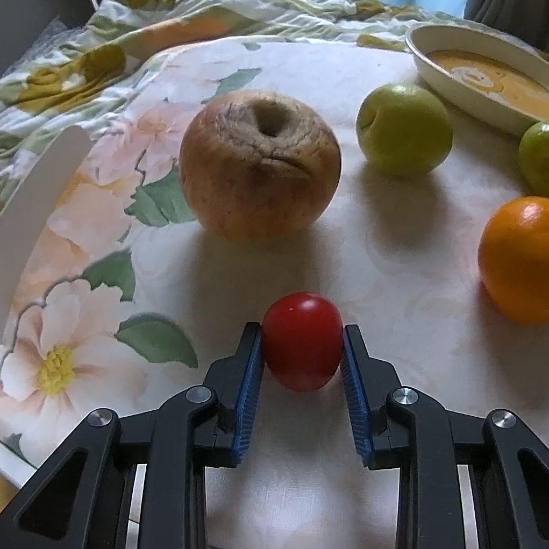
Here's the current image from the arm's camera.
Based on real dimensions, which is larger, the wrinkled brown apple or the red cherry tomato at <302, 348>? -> the wrinkled brown apple
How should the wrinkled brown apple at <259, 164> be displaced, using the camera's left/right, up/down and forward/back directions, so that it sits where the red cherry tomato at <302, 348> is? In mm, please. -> right by 15 mm, down by 60 mm and back by 12 mm
